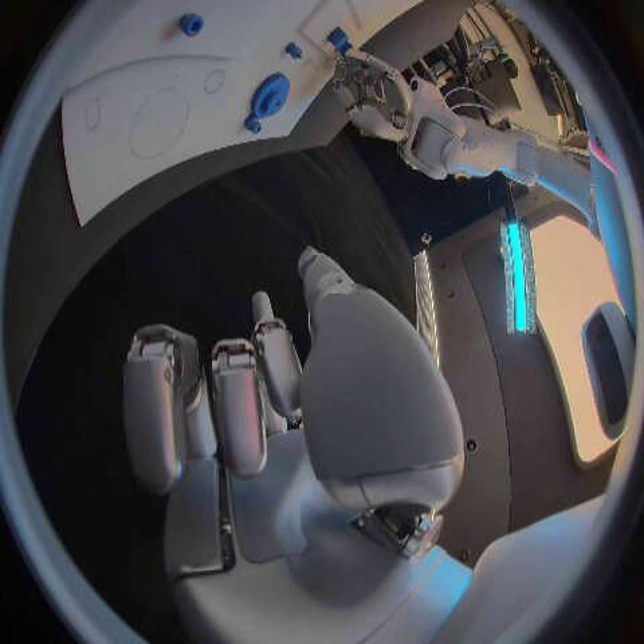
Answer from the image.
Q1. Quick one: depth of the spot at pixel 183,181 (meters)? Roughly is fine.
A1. The camera is 0.19 m from the spot at pixel 183,181.

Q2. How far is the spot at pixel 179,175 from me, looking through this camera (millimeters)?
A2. The spot at pixel 179,175 sits about 168 mm away.

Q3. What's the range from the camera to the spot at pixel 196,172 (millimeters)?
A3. 198 mm from the camera.

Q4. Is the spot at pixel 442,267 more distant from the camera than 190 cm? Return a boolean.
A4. True

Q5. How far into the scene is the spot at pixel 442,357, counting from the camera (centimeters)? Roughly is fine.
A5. It's 182 cm away.

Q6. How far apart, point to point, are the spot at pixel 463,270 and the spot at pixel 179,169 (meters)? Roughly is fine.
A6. That's roughly 3.07 m.

